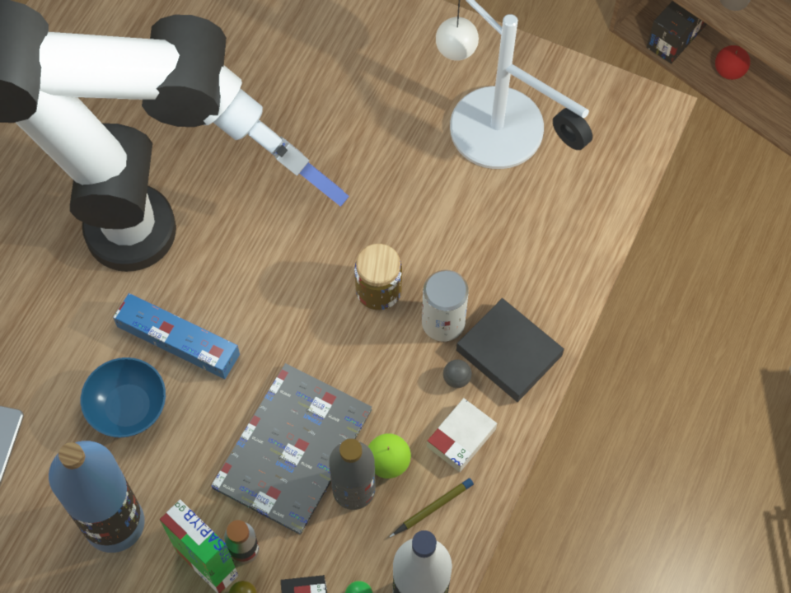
Looking through the camera, the bottle near (422, 566) is about 181 centimeters away.
The straight-line distance between the bowl near (123, 397) and the bottle near (422, 566) is 59 centimeters.
A straight line from point (397, 430) to point (371, 488) would be 13 centimeters long.
